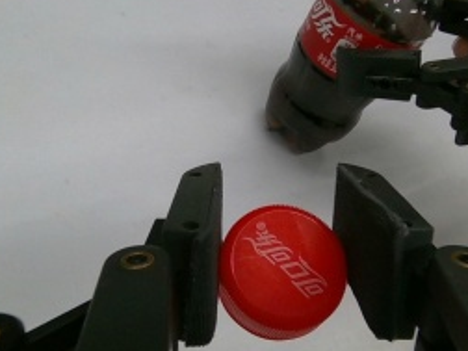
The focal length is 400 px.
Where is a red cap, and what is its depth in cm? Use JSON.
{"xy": [281, 251], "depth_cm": 9.0}
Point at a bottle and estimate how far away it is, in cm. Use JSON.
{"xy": [374, 8], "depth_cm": 19.5}
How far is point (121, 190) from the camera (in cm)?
22.0
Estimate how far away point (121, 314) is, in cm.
6.0
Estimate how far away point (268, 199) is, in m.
0.256
